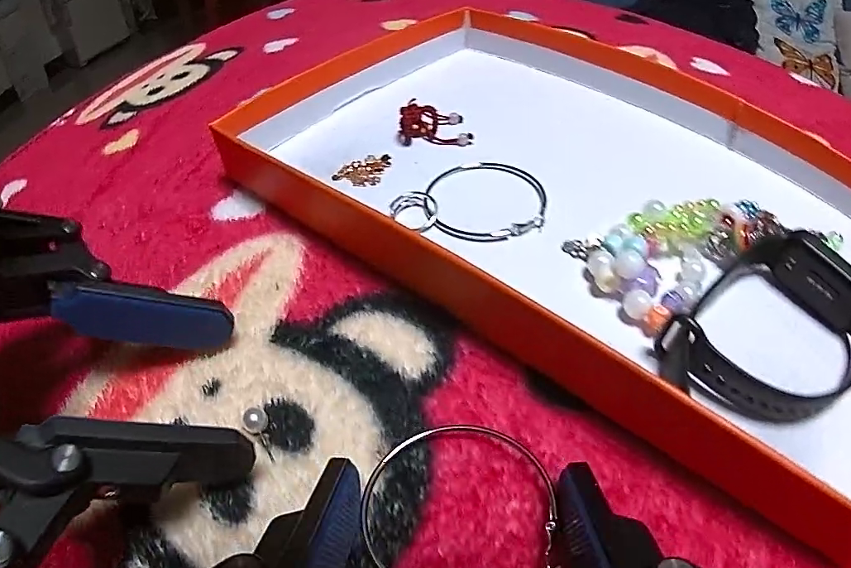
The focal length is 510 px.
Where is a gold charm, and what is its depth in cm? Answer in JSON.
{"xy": [362, 170], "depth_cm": 21.4}
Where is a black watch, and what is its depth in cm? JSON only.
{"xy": [784, 328], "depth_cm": 15.9}
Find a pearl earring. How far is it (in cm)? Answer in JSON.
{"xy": [255, 421], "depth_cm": 13.9}
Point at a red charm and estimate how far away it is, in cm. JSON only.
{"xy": [424, 121], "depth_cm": 22.7}
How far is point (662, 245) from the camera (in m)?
0.173
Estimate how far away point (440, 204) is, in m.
0.198
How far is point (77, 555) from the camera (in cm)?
11.2
